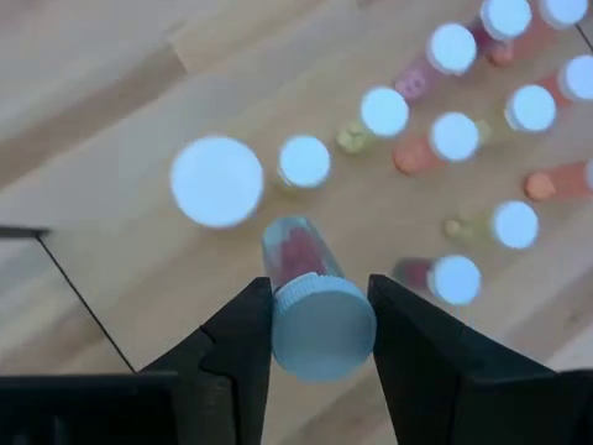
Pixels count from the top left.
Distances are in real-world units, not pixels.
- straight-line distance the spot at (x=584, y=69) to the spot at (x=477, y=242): 12.7 cm.
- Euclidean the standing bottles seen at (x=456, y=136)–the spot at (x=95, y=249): 23.2 cm.
